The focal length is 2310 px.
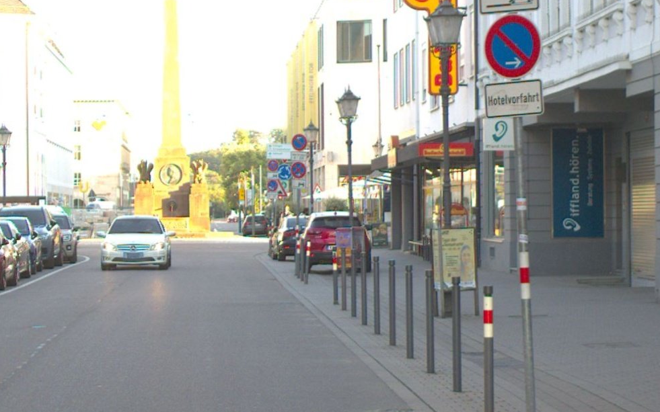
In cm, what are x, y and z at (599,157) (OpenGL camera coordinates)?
(594, 106, -5121)

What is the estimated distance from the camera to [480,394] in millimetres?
19202

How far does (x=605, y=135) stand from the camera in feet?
168

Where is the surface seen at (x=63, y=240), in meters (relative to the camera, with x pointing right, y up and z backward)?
(-7.19, -0.94, -62.05)

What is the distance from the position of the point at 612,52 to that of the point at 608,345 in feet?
54.2

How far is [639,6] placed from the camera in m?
38.5

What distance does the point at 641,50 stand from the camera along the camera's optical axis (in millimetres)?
38656

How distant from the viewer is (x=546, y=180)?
51.1 metres

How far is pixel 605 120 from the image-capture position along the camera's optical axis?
50932 millimetres

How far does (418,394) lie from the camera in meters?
19.1

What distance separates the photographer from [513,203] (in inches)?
2301

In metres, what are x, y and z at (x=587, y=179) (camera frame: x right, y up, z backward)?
(5.69, 0.58, -51.20)

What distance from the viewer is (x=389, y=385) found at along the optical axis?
2001 centimetres
